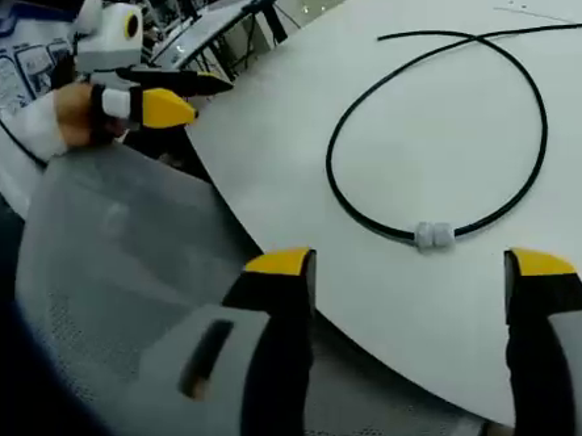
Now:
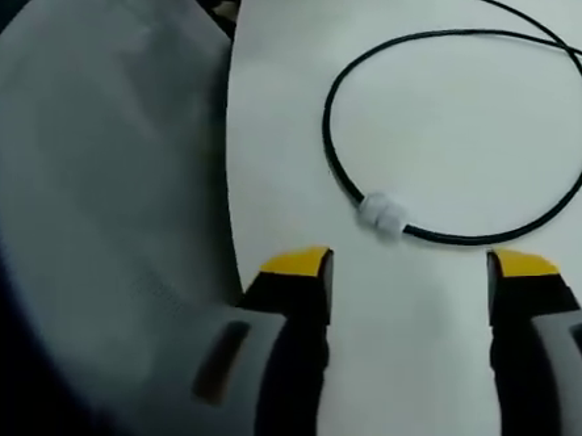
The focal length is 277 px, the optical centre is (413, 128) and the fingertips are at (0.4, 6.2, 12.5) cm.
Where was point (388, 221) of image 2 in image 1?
[441, 237]
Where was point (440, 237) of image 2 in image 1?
[477, 224]
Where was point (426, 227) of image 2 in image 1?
[466, 224]
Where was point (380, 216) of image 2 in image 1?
[433, 237]
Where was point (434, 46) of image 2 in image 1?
[380, 98]
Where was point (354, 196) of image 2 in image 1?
[404, 237]
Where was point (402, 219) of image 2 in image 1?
[449, 229]
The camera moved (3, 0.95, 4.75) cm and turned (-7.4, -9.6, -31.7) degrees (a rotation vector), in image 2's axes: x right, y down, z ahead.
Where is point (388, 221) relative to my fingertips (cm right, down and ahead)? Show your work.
In image 1: (441, 237)
Lens distortion: small
With the camera's turn undone = (441, 237) rotated by (7.4, 9.6, 31.7) degrees = (433, 211)
Shift in x = 433 - 388 = 45 px
Pixels from centre = 433 - 413 = 20 px
Depth = (focal length * move right - pixels from centre * move ahead) / shift = (277 * 3 - 20 * 4.75) / 45 = (831 - 95) / 45 = 736 / 45 = 16.4 cm
Right of the camera ≈ -1.5 cm
Down from the camera ≈ 5.7 cm
From the fingertips = (right, down, depth) - fingertips = (-1.5, 5.7, 16.4) - (0.4, 6.2, 12.5) = (-1.9, -0.5, 3.9) cm
Between the fingers? no
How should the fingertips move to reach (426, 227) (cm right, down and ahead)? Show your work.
In image 1: (466, 224)
Lens distortion: small
With the camera's turn undone = (466, 224) rotated by (7.4, 9.6, 31.7) degrees = (461, 215)
Shift in x = 461 - 426 = 35 px
Pixels from centre = 461 - 413 = 48 px
Depth = (focal length * move right - pixels from centre * move ahead) / shift = (277 * 3 - 48 * 4.75) / 35 = (831 - 228) / 35 = 603 / 35 = 17.2 cm
Right of the camera ≈ 0.9 cm
Down from the camera ≈ 6.4 cm
From the fingertips = (right, down, depth) - fingertips = (0.9, 6.4, 17.2) - (0.4, 6.2, 12.5) = (0.5, 0.2, 4.7) cm
Between the fingers? no
